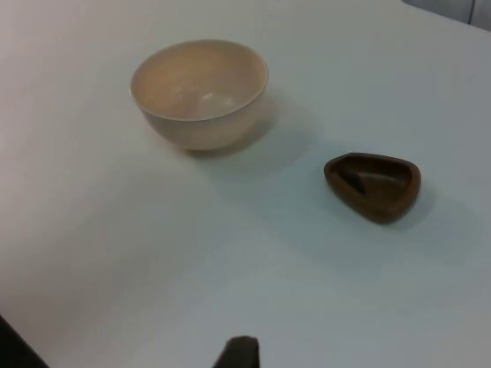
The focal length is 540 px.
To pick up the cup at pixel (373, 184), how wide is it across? 9.1 cm
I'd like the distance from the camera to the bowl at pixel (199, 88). 63.3 cm
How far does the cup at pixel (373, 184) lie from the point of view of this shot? 53.2 cm
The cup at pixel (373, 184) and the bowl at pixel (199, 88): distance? 24.5 cm
